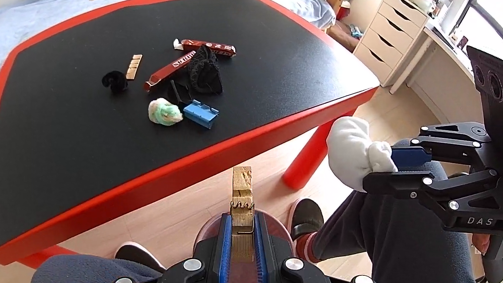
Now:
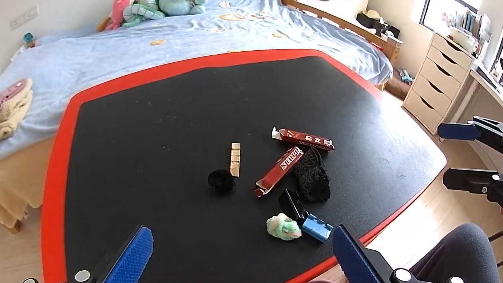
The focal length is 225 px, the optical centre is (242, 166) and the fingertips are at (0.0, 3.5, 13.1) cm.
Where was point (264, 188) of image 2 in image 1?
[152, 82]
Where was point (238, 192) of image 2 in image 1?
[132, 91]
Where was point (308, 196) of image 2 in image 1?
[197, 87]
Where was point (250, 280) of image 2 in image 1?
[127, 165]
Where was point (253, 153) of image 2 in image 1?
[153, 61]
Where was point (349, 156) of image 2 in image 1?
[259, 66]
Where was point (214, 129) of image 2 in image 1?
[124, 49]
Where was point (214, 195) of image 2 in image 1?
[111, 96]
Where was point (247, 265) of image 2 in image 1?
[126, 150]
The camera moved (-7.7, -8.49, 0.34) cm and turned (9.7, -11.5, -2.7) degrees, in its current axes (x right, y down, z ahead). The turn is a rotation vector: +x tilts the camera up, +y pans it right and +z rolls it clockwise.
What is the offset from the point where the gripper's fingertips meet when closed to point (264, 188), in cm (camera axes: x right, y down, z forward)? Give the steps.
In image 1: (152, 82)
Lens distortion: too large to triangulate
Estimated depth ≈ 26.5 cm
Right of the camera = (x − centre x) × depth ÷ focal length = (264 − 242) × 26.5 ÷ 225 = 2.6 cm
Down from the camera = (y − centre y) × depth ÷ focal length = (188 − 166) × 26.5 ÷ 225 = 2.6 cm
From the fingertips = (right, down, depth) − fingertips = (2.6, 2.6, 26.5) − (0.0, 3.5, 13.1) = (2.6, -0.9, 13.4) cm
Is that point where the fingertips would close? no
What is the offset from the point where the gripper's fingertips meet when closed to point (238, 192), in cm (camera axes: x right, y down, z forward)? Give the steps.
In image 1: (132, 91)
Lens distortion: too large to triangulate
Estimated depth ≈ 27.0 cm
Right of the camera = (x − centre x) × depth ÷ focal length = (238 − 242) × 27.0 ÷ 225 = -0.5 cm
Down from the camera = (y − centre y) × depth ÷ focal length = (192 − 166) × 27.0 ÷ 225 = 3.1 cm
From the fingertips = (right, down, depth) − fingertips = (-0.5, 3.1, 27.0) − (0.0, 3.5, 13.1) = (-0.5, -0.4, 13.9) cm
Is that point where the fingertips would close? no
